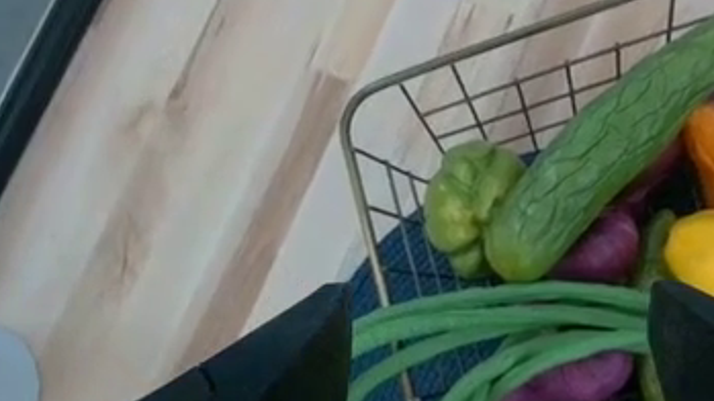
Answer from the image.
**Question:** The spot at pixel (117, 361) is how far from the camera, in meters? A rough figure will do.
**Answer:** Roughly 0.47 m.

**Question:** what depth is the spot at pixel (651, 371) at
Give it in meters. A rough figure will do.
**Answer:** Roughly 0.29 m.

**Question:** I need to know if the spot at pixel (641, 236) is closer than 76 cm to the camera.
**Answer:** Yes.

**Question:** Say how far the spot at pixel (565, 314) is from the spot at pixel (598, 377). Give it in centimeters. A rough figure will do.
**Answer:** Roughly 4 cm.

